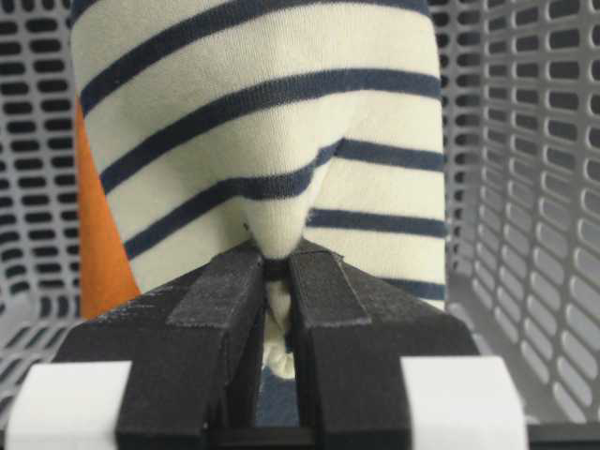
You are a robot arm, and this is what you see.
Q: Tell me the distance from the viewpoint to pixel 42,294. Answer in centimetres. Reply in plain English.
A: Looking through the camera, pixel 42,294 is about 53.9 centimetres away.
Q: How much is the distance from pixel 63,300 to pixel 28,327? Answer in centimetres. Reply in plain English.
A: A string stretched from pixel 63,300 to pixel 28,327 would measure 3.7 centimetres.
Q: Need depth of pixel 63,300 from the camera. Answer in centimetres. Reply in plain English.
A: Pixel 63,300 sits 54.8 centimetres from the camera.
Q: So is pixel 14,382 further from the camera than 120 centimetres, would you say?
A: nope
Q: What distance is there between pixel 470,203 and pixel 42,294? Answer in centimetres. Reply in plain English.
A: The actual distance between pixel 470,203 and pixel 42,294 is close to 38.8 centimetres.
